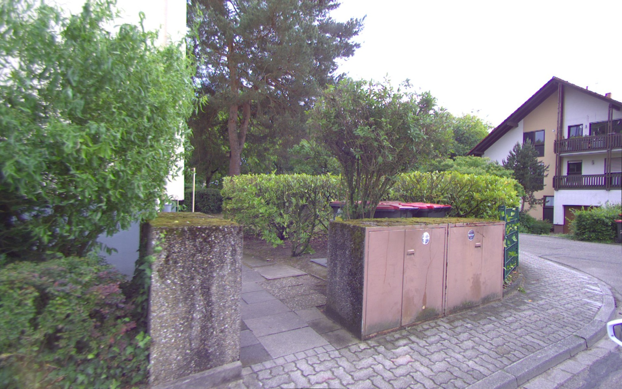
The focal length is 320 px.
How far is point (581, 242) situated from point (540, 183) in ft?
66.6

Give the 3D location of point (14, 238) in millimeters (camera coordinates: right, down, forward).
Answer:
(-2138, 288, 2281)

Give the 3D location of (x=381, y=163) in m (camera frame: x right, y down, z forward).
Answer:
(0.81, -0.38, 3.78)

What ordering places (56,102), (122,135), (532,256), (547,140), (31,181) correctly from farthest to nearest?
(547,140) > (532,256) > (122,135) > (56,102) > (31,181)

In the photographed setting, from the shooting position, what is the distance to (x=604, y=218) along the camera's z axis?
40.8ft

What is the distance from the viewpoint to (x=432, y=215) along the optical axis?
4.53m

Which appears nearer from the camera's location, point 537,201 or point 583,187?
point 583,187

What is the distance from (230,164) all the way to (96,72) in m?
13.4

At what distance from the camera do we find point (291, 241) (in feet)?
21.0

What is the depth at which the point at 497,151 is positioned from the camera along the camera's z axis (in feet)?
102

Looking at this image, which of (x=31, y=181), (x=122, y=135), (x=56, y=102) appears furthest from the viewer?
(x=122, y=135)

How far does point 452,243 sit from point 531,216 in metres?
25.7

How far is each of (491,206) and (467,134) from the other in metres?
45.2

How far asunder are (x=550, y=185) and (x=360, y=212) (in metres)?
28.1

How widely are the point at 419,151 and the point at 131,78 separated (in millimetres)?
3140

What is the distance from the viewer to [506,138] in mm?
30297

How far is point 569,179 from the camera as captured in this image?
25.7m

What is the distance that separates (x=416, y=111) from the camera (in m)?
3.92

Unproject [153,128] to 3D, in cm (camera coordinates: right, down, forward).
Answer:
(-125, -52, 250)

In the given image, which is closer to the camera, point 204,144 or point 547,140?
point 204,144

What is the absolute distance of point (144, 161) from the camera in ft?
7.79

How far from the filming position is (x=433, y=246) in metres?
3.67

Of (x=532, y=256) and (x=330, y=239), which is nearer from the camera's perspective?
(x=330, y=239)
